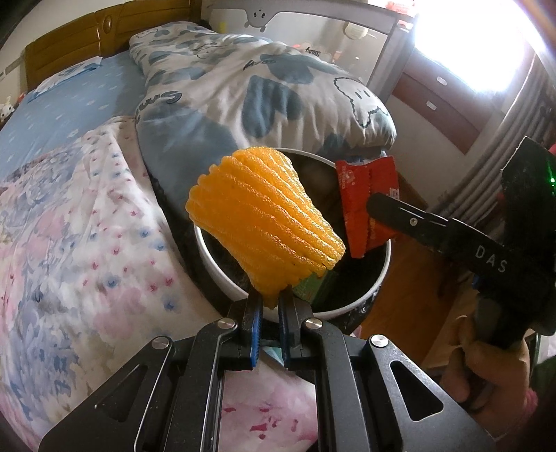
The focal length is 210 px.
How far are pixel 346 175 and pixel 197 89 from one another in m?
0.317

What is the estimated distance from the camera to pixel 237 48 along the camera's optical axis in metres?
0.517

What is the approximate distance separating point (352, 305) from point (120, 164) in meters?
0.300

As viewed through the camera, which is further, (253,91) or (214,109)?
(253,91)

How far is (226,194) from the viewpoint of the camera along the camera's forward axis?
0.325 feet

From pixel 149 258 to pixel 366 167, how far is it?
18.8 cm

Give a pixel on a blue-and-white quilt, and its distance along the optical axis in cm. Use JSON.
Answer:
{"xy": [263, 90], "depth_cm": 32.5}

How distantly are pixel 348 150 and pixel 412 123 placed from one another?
45.74 inches

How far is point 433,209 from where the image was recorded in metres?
1.150

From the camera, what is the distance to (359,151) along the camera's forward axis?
16.64 inches

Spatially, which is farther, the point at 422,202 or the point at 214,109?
the point at 422,202

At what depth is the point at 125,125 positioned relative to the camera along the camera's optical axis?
293 millimetres

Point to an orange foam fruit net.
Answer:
(263, 226)

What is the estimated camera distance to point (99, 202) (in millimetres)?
184

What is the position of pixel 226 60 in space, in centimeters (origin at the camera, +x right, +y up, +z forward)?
(-11.1, 44.9, 43.7)

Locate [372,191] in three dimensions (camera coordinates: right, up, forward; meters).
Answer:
(0.076, 0.027, 0.140)

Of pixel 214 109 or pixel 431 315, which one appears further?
pixel 431 315

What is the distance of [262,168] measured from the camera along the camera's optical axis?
0.102 m

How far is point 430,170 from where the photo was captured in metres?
1.088
